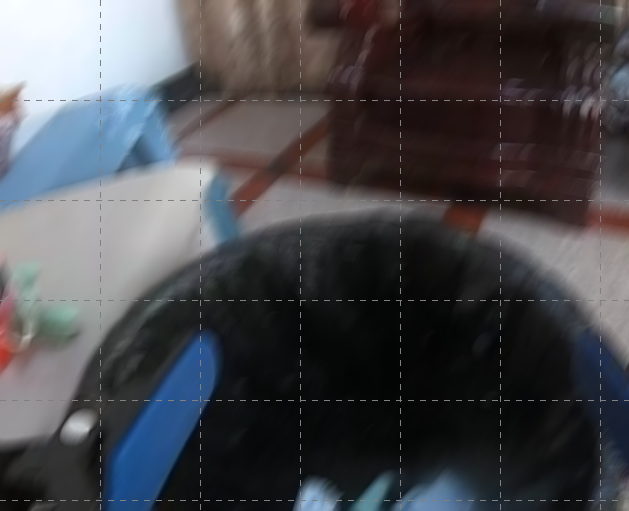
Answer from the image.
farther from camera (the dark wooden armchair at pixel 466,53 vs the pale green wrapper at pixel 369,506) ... the dark wooden armchair
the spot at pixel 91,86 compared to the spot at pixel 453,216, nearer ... the spot at pixel 453,216
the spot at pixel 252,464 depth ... 39 centimetres
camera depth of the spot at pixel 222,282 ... 35 centimetres
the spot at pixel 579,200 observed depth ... 97 centimetres
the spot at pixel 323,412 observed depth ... 42 centimetres
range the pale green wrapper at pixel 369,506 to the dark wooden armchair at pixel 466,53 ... 134 centimetres
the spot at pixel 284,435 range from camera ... 41 centimetres
